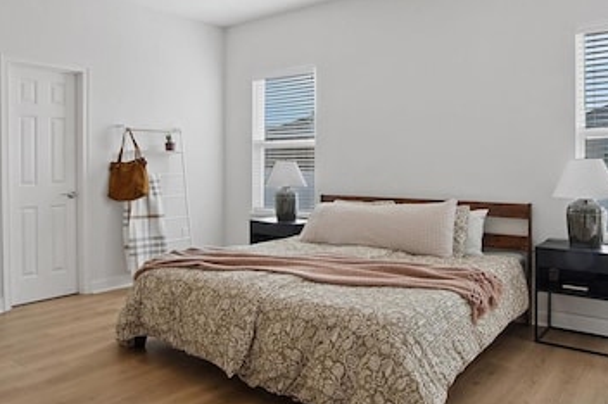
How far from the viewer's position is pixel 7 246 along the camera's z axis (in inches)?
172

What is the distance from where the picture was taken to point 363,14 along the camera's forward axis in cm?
470

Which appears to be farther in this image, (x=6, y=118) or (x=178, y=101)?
(x=178, y=101)

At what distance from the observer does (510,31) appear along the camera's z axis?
3.86m

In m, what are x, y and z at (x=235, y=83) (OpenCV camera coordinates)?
(-0.76, -1.34, 5.87)

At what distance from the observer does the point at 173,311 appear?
321 cm

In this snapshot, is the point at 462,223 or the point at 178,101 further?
the point at 178,101

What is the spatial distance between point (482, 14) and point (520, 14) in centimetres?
29

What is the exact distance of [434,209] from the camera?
149 inches

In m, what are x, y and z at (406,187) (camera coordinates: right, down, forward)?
(0.88, -0.14, 4.54)

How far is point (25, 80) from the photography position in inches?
175

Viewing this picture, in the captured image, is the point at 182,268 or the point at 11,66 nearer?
the point at 182,268

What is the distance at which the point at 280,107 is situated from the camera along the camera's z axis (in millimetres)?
5572

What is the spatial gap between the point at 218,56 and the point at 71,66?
67.7 inches

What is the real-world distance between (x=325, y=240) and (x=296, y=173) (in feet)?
3.38

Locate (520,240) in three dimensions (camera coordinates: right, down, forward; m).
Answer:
(1.57, 0.27, 3.85)

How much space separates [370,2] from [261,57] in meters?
1.43

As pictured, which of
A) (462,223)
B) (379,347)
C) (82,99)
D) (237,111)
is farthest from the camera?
(237,111)

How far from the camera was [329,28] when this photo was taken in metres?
4.97

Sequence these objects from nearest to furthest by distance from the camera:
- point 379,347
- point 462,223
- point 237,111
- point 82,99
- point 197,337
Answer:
point 379,347 → point 197,337 → point 462,223 → point 82,99 → point 237,111

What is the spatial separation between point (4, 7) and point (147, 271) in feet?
8.50

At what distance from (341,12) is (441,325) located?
11.0ft

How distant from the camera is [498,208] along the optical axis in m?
3.95
